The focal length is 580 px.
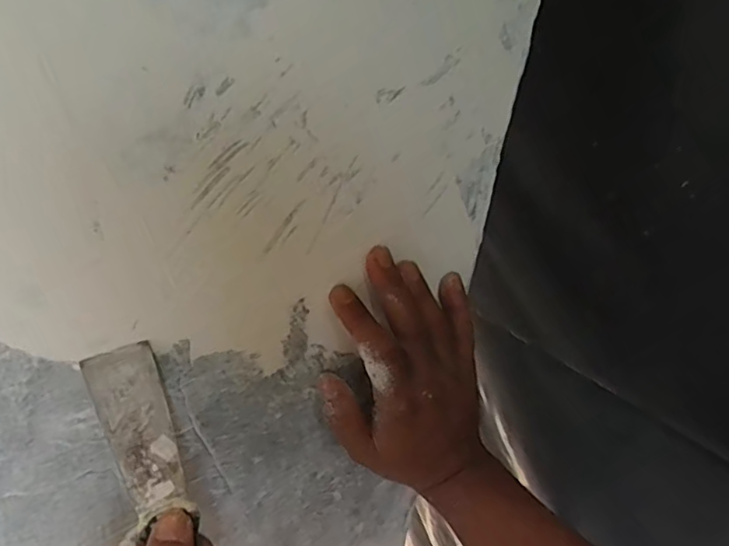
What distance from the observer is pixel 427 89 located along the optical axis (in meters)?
0.324

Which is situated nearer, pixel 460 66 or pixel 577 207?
pixel 460 66

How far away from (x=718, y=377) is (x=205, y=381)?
1.088 ft

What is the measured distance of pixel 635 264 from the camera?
408mm

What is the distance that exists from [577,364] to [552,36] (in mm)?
239

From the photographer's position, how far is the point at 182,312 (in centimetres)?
31.2

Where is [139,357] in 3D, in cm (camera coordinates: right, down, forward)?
(-12.4, 4.7, 30.4)

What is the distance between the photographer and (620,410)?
43.4cm

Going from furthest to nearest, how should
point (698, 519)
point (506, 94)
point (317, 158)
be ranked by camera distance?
point (698, 519), point (506, 94), point (317, 158)

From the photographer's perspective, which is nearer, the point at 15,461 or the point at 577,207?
the point at 15,461

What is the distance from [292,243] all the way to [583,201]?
22.2 centimetres

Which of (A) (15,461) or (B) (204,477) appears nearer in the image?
(A) (15,461)

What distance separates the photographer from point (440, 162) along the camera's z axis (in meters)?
0.345

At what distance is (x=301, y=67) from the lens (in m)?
0.293

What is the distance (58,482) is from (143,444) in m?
0.071

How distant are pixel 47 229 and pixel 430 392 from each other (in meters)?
0.232

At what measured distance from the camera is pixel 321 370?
0.364 metres

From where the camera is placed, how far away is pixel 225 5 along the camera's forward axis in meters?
0.269

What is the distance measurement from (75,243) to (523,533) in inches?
11.96

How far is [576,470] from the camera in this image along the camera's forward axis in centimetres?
47.3

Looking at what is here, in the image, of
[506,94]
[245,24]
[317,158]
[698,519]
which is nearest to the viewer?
[245,24]

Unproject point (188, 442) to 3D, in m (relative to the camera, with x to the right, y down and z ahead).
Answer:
(-0.109, 0.105, 0.341)

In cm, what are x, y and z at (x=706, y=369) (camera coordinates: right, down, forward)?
(22.5, 6.6, 39.8)
